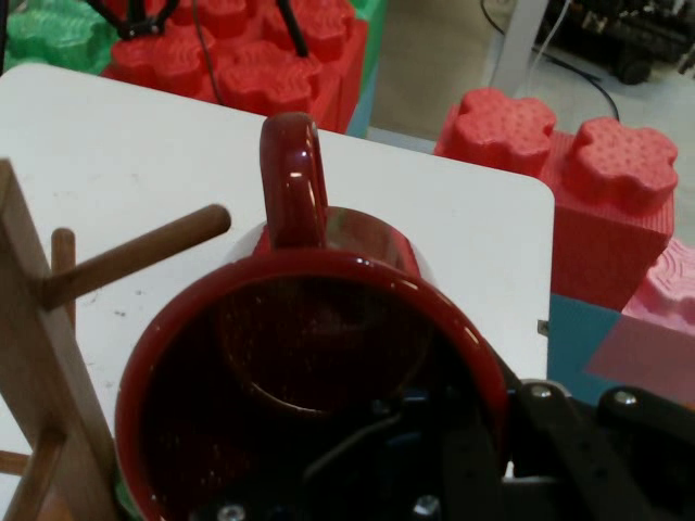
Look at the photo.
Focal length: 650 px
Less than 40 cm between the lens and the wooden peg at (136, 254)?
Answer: yes
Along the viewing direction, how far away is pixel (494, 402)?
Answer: 14.3 cm
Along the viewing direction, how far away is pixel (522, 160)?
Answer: 76.2 cm
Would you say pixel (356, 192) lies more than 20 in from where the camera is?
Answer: yes
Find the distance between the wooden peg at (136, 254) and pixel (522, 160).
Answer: 63.1 cm
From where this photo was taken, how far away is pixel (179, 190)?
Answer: 60.9 cm
